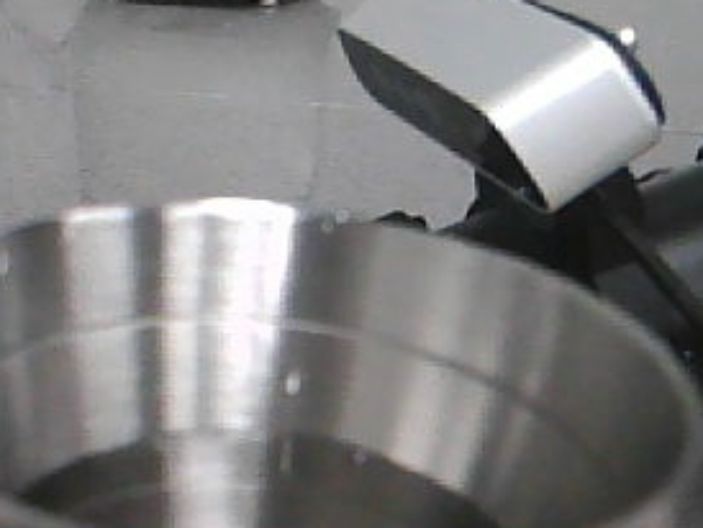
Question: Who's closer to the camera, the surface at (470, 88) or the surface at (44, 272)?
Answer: the surface at (44, 272)

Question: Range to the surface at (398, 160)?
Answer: 0.669 m

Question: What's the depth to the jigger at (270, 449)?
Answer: 0.095 m

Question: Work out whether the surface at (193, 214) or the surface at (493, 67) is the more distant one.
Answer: the surface at (493, 67)

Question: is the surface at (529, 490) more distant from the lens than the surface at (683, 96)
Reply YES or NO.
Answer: NO

